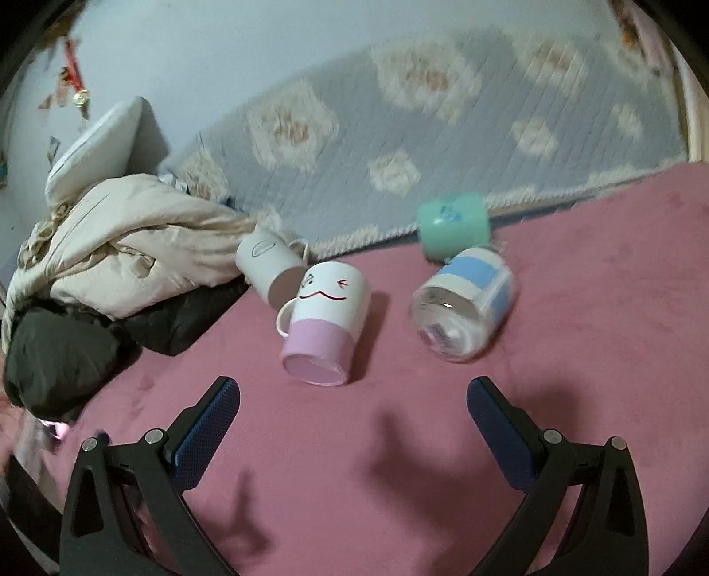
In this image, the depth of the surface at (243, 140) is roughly 487 millimetres.
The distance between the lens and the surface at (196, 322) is 394 millimetres.
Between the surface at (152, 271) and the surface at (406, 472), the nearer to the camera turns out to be the surface at (406, 472).
